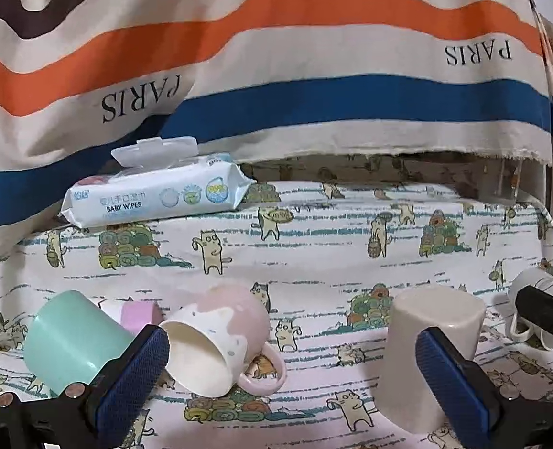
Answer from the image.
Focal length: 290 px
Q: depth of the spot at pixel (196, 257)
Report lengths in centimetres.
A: About 32 centimetres.
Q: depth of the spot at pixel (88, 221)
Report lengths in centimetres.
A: About 28 centimetres.
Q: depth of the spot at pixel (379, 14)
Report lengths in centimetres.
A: About 32 centimetres.
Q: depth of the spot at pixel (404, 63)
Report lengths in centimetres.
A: About 34 centimetres.
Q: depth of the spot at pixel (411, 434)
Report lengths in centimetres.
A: About 17 centimetres.
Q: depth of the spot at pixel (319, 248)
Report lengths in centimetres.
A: About 33 centimetres.
